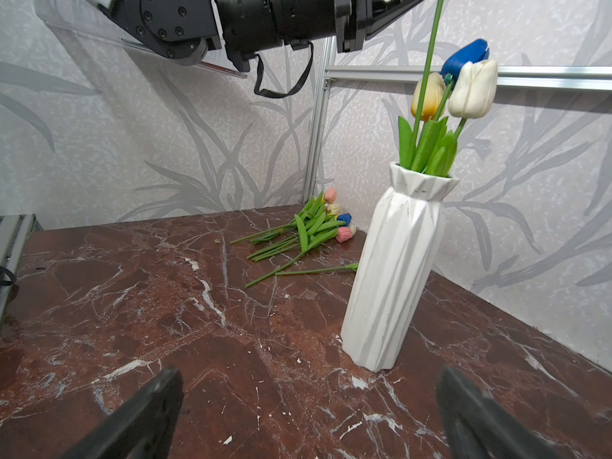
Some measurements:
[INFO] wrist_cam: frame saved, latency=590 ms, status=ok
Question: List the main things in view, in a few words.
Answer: White vase, tulips, robot arm, metal rails, patterned wall

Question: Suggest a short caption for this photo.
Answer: Robot arm above a vase of tulips

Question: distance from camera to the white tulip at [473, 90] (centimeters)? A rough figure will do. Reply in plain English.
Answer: Along the camera's viewing axis, the white tulip at [473, 90] is 22 cm out.

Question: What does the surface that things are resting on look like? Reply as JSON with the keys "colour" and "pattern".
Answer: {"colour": "reddish brown", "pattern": "marble with white veins"}

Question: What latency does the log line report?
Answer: The log line reports a latency of 590 ms.

